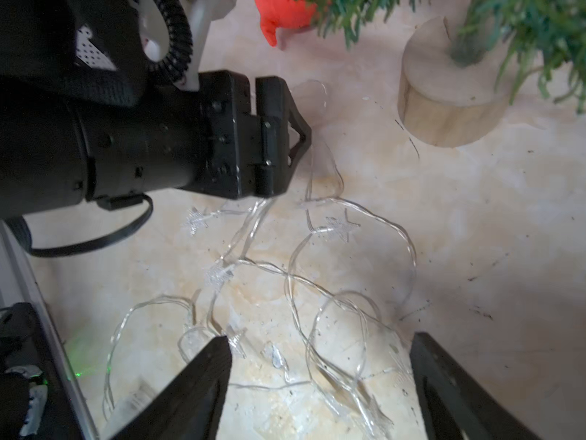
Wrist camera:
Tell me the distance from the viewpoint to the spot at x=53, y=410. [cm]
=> Approximately 24.9cm.
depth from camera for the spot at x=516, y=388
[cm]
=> Close to 15.2cm.
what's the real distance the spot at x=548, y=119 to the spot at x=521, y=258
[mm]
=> About 123mm, straight-line.
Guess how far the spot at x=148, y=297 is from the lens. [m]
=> 0.263m or so.
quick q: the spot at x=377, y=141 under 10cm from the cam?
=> no
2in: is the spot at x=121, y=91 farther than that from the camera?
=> yes
